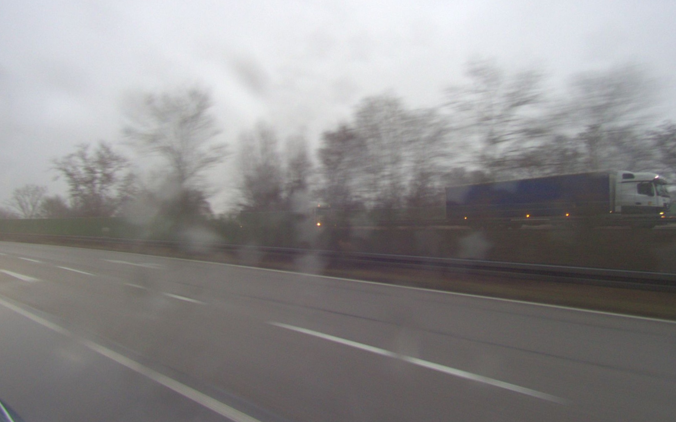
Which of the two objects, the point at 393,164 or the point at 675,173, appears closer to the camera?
the point at 675,173

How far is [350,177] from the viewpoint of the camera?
30165mm

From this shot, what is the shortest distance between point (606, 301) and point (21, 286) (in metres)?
12.5

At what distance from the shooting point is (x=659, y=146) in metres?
17.2

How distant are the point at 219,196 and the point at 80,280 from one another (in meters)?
14.6

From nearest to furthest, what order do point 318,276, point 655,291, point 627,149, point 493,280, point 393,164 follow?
point 655,291 → point 493,280 → point 318,276 → point 627,149 → point 393,164

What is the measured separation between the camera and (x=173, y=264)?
1480cm

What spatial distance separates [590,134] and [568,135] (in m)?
0.89

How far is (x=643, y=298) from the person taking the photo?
7.15 metres

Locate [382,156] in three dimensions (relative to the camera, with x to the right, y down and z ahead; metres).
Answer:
(3.23, -3.85, 29.99)

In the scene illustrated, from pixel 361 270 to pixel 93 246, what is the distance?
70.4ft

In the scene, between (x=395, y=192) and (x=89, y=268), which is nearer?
(x=89, y=268)

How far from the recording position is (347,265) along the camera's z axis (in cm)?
1204

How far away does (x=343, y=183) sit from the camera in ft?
101

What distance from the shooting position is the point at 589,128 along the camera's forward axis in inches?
772

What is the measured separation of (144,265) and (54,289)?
5071mm

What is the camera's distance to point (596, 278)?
24.5ft

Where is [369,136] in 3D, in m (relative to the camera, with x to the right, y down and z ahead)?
(2.08, -4.85, 27.39)

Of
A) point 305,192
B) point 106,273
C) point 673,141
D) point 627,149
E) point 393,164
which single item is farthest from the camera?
point 305,192

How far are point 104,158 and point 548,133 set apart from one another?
37.0 meters

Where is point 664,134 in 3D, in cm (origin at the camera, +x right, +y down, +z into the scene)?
(1360, -310, 1723)

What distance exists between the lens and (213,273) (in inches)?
465

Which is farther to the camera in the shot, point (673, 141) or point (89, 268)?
point (673, 141)
